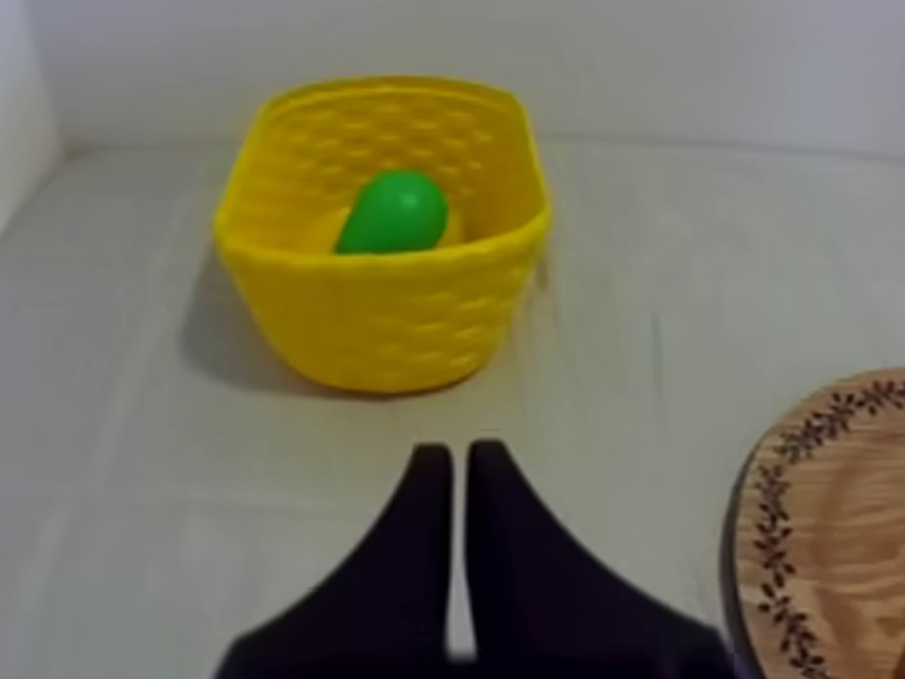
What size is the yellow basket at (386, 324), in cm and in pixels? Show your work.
Real span ~ 18.2 cm
Opposite edges: (215, 235), (544, 235)
Apparent span = 544 - 215 = 329 px
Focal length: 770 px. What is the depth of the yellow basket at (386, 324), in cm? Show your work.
Distance from the camera = focal length * real span / apparent span = 770 * 18.2 / 329 = 42.6 cm
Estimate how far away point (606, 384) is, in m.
0.484
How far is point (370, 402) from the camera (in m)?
0.479
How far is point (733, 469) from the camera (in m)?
0.424
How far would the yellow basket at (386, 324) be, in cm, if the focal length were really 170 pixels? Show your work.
Distance from the camera = focal length * real span / apparent span = 170 * 18.2 / 329 = 9.4 cm
